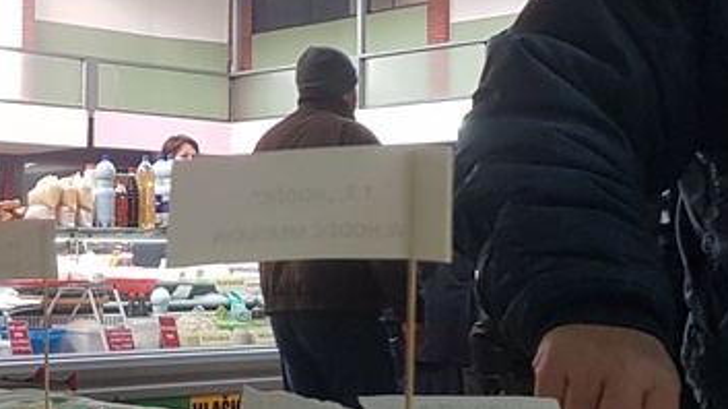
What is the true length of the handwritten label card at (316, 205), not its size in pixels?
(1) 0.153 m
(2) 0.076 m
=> 1
